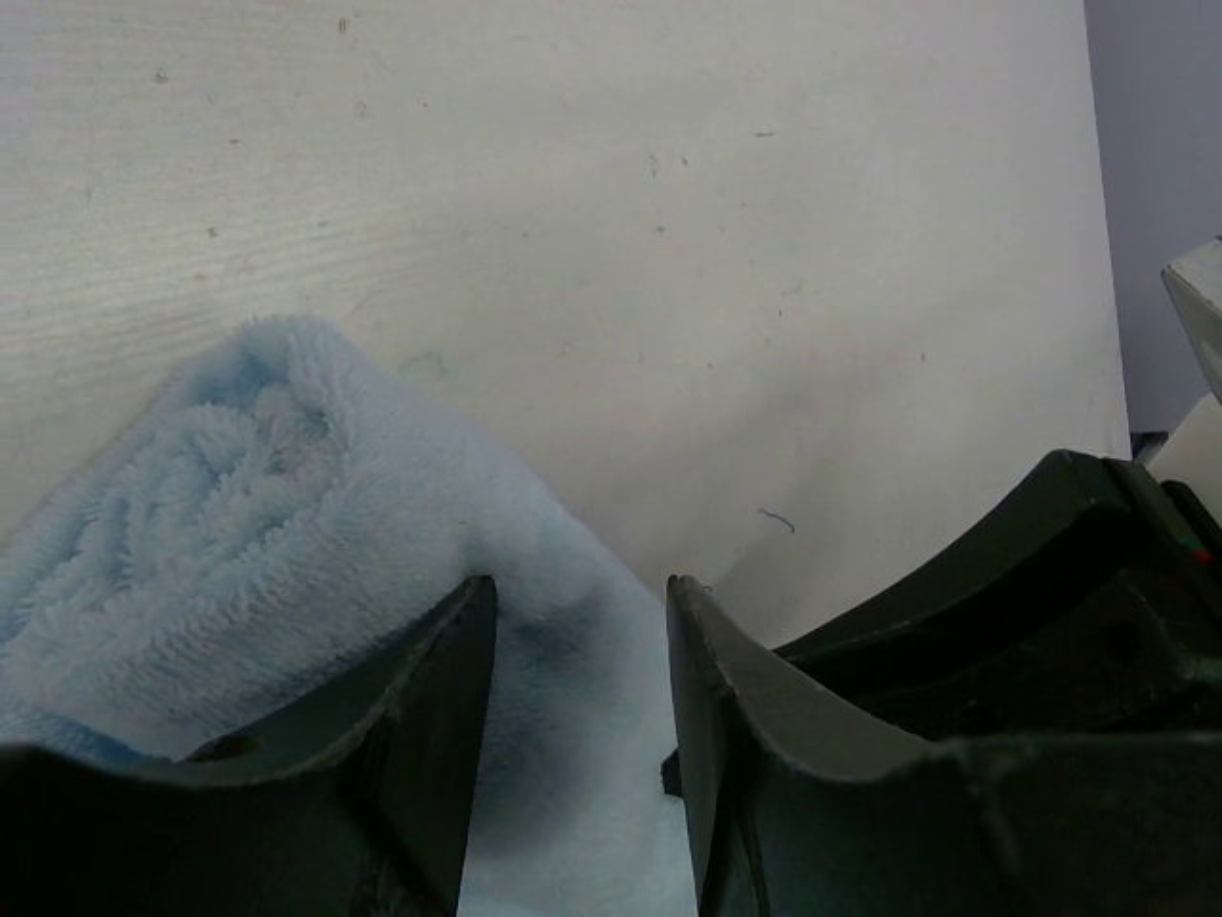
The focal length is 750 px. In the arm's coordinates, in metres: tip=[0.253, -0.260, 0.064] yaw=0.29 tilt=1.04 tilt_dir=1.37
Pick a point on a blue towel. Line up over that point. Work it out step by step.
Blue towel: pixel (294, 505)
Going straight down, the gripper lands at: (549, 581)
Offset right in the image ≈ -0.048 m
Offset up in the image ≈ 0.017 m
Image right, in the arm's axes = (cos(yaw), sin(yaw)) = (cos(0.29), sin(0.29)) = (0.958, 0.286)
Image up, in the arm's axes = (-sin(yaw), cos(yaw)) = (-0.286, 0.958)
Move = offset right · image right + offset up · image up = -0.048 · (0.958, 0.286) + 0.017 · (-0.286, 0.958) = (-0.051, 0.003) m
New position = tip + move = (0.253, -0.260) + (-0.051, 0.003) = (0.202, -0.257) m
Distance to move = √((-0.051)² + 0.003²) = 0.051 m
Already lined up (within 0.02 m)? 0.051 ≥ 0.02, so no
